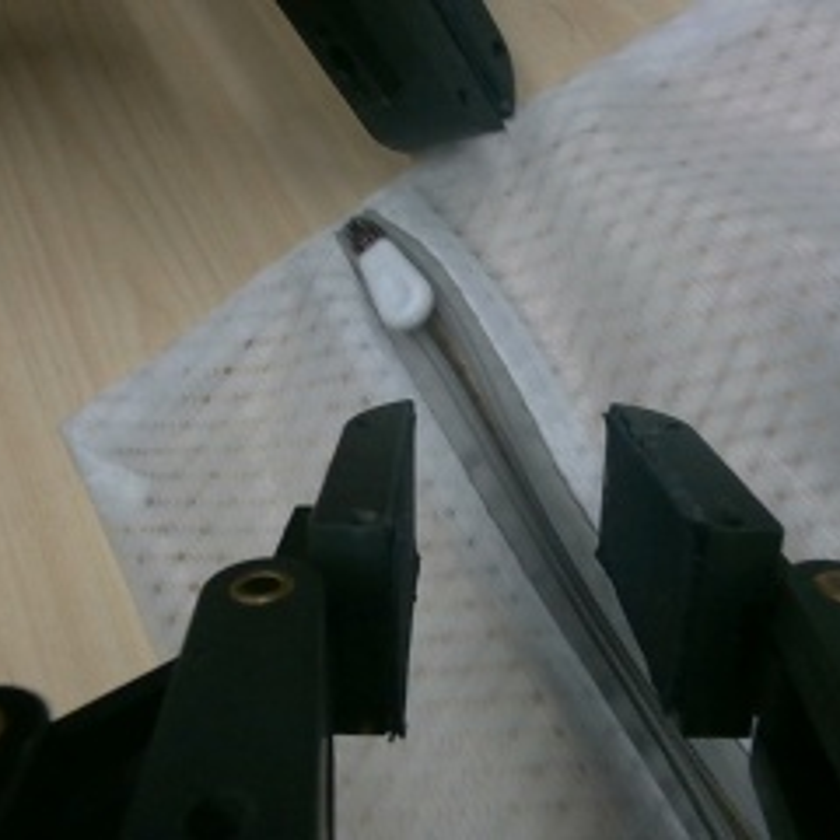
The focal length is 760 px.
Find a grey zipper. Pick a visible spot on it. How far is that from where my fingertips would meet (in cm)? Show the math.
Where the fingertips would meet: pixel (506, 463), depth: about 11.2 cm
Grey zipper: pixel (446, 351), depth: about 15.0 cm
Forward = object depth - fingertip depth = 15.0 - 11.2 = 3.8 cm
Right of the fingertips: about -0.9 cm
Down from the fingertips: about -2.0 cm
Distance = sqrt(forward^2 + right^2 + down^2) = sqrt(3.8^2 + (-0.9)^2 + (-2.0)^2) = 4.4 cm
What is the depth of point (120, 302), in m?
0.166
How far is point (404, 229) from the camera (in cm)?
16.0
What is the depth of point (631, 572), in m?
0.090
